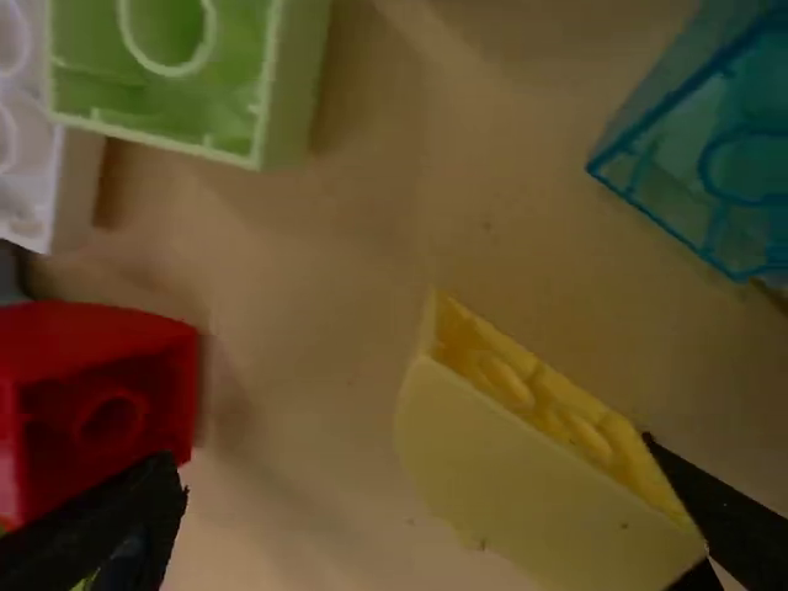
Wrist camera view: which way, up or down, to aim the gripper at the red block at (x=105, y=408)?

up

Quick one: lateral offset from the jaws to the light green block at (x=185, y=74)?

left: 3.0 cm

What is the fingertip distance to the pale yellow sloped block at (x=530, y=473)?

3.4 cm

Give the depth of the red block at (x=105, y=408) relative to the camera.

8.8 cm

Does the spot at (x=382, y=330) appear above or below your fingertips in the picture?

above

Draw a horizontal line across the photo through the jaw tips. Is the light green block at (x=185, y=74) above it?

yes

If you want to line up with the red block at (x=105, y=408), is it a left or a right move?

left

